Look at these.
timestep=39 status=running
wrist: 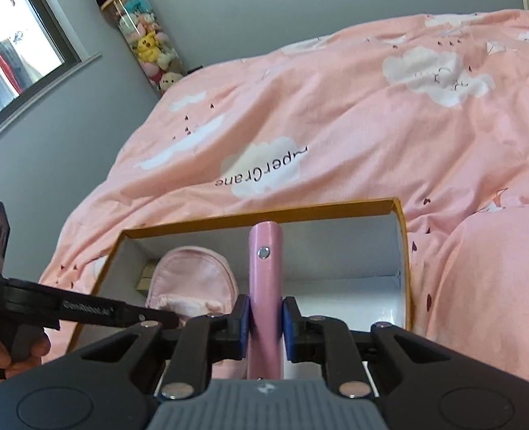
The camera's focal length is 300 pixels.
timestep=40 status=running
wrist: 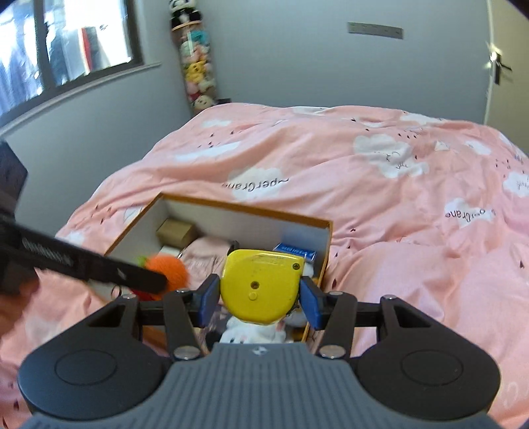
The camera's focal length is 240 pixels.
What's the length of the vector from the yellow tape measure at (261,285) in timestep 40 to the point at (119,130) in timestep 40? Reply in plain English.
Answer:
distance from the yellow tape measure at (261,285) in timestep 40 to the point at (119,130) in timestep 40 is roughly 1705mm
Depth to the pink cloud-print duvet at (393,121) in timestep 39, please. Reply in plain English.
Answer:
The pink cloud-print duvet at (393,121) in timestep 39 sits 359mm from the camera.
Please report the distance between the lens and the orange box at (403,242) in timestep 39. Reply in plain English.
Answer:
The distance between the lens and the orange box at (403,242) in timestep 39 is 186mm.
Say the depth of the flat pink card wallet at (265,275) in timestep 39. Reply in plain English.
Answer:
From the lens, the flat pink card wallet at (265,275) in timestep 39 is about 126mm away.
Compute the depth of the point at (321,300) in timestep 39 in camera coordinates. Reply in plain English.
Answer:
The depth of the point at (321,300) in timestep 39 is 292mm.
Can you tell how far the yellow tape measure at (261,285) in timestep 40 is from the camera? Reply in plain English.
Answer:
Seen from the camera, the yellow tape measure at (261,285) in timestep 40 lies at a depth of 138mm.
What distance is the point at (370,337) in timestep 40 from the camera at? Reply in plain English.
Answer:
Along the camera's viewing axis, the point at (370,337) in timestep 40 is 208mm out.
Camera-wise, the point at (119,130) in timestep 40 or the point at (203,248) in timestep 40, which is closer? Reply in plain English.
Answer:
Of the point at (203,248) in timestep 40 and the point at (119,130) in timestep 40, the one nearer the lens is the point at (203,248) in timestep 40.
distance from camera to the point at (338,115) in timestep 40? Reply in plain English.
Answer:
In camera coordinates, the point at (338,115) in timestep 40 has a depth of 841mm.
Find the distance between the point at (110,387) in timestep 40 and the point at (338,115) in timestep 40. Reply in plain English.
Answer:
Between the point at (110,387) in timestep 40 and the point at (338,115) in timestep 40, the distance is 976mm.
